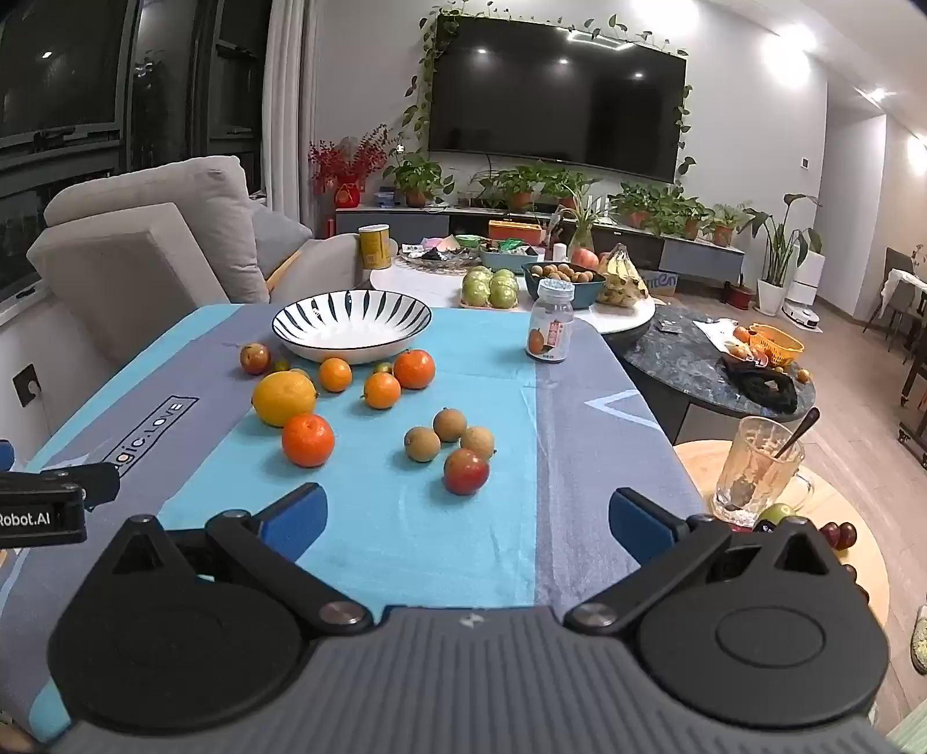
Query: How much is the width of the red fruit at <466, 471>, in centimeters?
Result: 3.0 centimeters
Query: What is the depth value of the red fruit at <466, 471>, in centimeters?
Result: 28.3 centimeters
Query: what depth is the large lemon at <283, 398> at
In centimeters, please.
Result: 32.4 centimeters
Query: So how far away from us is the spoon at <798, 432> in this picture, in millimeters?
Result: 383 millimeters
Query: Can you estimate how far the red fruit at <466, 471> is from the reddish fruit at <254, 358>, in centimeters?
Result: 26.3 centimeters
